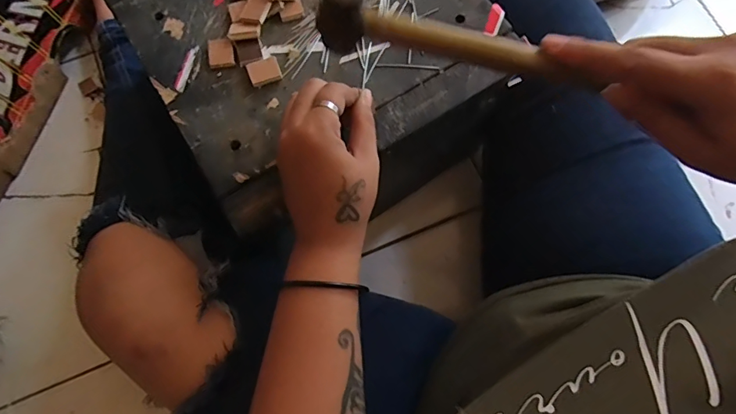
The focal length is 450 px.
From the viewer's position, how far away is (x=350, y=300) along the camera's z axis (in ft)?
0.96

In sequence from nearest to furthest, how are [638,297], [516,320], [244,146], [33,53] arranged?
[638,297]
[516,320]
[244,146]
[33,53]

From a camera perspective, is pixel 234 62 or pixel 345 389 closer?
pixel 345 389

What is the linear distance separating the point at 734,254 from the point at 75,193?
0.65 metres

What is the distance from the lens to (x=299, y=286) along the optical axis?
289 mm

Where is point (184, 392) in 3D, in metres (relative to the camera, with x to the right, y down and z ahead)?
(-0.147, 0.148, 0.359)

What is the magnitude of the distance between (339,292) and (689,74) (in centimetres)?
21.8

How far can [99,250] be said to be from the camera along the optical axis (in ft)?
1.28

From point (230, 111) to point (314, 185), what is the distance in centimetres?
11.9

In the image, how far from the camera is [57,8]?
1.837 feet

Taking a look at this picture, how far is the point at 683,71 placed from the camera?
0.21 metres

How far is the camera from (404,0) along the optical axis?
38.8cm

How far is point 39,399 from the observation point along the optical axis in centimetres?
48.6

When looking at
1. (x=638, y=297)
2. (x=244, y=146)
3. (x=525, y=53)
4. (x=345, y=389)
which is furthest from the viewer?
(x=244, y=146)

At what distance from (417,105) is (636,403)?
0.847 ft

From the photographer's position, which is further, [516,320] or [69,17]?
[69,17]

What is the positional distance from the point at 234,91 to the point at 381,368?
0.817 feet

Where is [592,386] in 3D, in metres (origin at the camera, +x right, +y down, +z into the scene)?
(0.087, 0.070, 0.176)

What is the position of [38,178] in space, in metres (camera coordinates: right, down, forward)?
(-0.422, -0.036, 0.577)

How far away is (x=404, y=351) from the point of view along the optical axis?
1.174 feet

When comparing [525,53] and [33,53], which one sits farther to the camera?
[33,53]

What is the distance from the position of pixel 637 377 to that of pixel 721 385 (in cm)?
2.5

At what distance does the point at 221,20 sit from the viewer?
38.3 cm
